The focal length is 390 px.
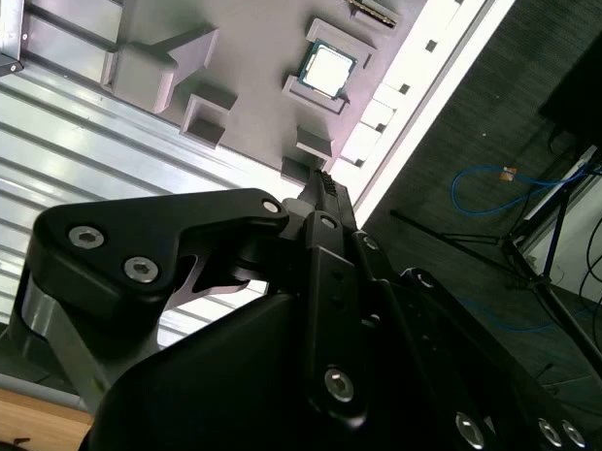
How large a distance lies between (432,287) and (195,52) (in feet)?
0.794

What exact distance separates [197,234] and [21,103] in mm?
374

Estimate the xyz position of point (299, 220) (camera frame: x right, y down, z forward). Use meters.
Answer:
(-0.001, -0.002, 0.132)

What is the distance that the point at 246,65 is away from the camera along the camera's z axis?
12.88 inches

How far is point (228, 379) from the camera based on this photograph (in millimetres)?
66

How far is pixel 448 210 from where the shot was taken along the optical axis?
55.09 inches

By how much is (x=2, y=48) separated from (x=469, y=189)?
1.333 m

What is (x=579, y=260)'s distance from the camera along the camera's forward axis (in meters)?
1.319

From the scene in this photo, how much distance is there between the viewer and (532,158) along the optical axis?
127.7 centimetres

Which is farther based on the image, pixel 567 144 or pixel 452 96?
pixel 567 144

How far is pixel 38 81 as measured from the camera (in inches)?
13.61

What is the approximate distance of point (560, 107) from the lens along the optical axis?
45.23 inches

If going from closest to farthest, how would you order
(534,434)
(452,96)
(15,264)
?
(534,434)
(15,264)
(452,96)

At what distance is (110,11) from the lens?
0.313 metres

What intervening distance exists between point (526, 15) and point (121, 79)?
1219 millimetres

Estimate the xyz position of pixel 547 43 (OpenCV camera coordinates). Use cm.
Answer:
(70.2, -52.0, 108.7)

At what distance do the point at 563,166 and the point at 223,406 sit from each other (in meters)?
1.543

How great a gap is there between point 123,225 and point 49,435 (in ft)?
3.662

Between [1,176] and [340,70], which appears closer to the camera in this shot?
[340,70]

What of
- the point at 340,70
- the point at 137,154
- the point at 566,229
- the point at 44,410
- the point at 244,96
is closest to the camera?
the point at 340,70

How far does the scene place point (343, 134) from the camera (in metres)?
0.360

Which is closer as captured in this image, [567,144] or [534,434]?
[534,434]

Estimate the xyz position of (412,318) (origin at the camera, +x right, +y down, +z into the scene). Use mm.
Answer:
(26, 22, 92)
